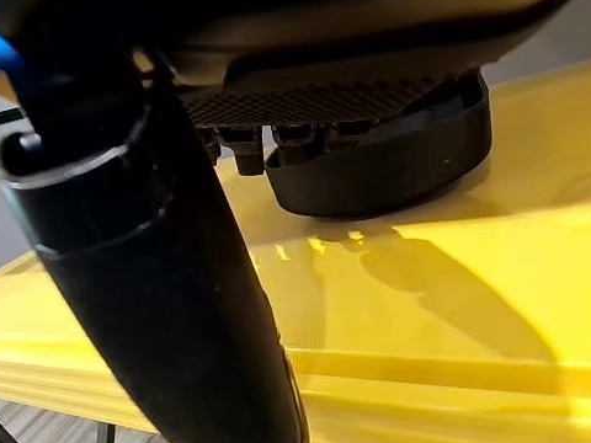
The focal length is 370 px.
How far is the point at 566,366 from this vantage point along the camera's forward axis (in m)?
0.109

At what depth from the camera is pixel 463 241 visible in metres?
0.177

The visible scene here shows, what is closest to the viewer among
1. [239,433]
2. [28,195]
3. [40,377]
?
[28,195]

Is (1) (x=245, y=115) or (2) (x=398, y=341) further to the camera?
(2) (x=398, y=341)

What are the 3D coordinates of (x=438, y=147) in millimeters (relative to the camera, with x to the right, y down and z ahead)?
(73, -38, 204)

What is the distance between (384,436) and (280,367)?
0.074m

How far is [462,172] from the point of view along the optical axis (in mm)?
208

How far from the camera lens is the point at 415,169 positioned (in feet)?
0.668

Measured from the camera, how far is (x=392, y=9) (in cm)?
4.8

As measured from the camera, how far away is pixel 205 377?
61mm

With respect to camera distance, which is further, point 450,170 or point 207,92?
point 450,170

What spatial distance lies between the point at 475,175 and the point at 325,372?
6.26 inches

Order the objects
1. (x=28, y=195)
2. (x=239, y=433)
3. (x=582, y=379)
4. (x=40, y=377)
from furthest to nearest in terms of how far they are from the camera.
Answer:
(x=40, y=377)
(x=582, y=379)
(x=239, y=433)
(x=28, y=195)

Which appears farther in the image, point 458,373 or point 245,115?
point 458,373

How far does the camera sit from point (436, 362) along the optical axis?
12.1 cm

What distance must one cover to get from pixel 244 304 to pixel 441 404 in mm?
85

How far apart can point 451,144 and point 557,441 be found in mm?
143

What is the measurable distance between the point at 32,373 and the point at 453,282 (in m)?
0.223

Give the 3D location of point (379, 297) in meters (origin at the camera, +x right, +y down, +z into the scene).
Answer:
(0.035, 0.032, 0.158)

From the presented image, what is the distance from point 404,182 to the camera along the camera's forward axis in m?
0.204

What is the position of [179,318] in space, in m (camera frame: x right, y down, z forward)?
(-0.018, 0.015, 0.056)

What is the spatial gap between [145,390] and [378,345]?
0.308 feet

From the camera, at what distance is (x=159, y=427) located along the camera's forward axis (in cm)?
6.5
